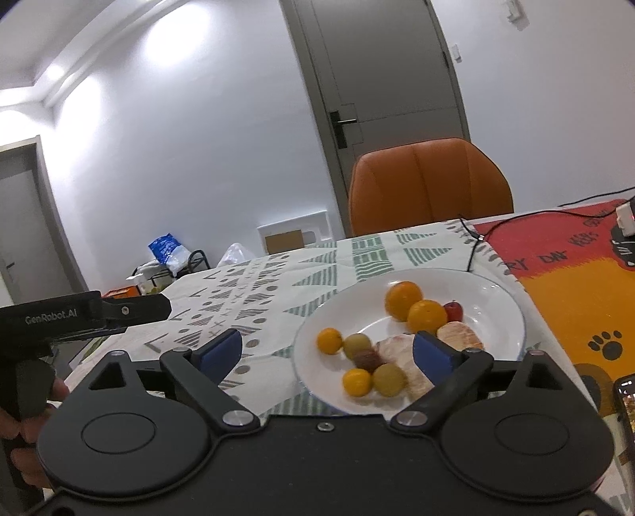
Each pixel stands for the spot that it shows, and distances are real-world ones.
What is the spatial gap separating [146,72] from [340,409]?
2389 mm

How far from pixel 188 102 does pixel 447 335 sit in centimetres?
205.1

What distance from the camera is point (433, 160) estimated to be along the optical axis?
0.796 metres

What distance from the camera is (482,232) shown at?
0.475 metres

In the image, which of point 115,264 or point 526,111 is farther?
point 115,264

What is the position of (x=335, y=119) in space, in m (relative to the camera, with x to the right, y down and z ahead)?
(0.058, -0.834, 1.595)

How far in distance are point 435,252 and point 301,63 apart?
5.202ft

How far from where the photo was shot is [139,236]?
2037mm

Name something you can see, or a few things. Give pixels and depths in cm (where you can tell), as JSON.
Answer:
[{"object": "patterned tablecloth", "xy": [254, 294], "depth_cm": 47.0}, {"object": "small red fruit", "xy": [455, 310], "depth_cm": 26.7}, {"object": "white plate", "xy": [504, 314], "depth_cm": 22.7}, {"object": "orange chair", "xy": [431, 187], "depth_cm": 80.6}, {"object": "black cable", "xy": [476, 234]}, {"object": "grey door", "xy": [381, 79], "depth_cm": 147.0}]

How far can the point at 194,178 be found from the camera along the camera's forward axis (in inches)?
71.78

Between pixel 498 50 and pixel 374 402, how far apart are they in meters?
1.349

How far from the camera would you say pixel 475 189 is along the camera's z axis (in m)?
0.755

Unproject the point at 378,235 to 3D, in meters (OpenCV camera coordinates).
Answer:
(0.104, -0.052, 0.585)

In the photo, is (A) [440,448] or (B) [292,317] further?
(B) [292,317]

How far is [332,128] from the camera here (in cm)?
161.8

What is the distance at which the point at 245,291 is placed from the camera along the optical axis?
49.8 centimetres

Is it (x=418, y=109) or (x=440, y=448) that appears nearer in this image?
(x=440, y=448)

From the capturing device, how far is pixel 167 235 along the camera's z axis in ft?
6.435
